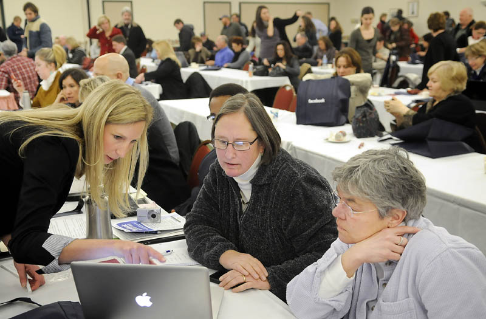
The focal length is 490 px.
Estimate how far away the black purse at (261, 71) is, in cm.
699.6
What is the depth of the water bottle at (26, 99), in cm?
447.7
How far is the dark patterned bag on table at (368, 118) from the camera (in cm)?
343.0
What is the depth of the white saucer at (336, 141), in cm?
333.4
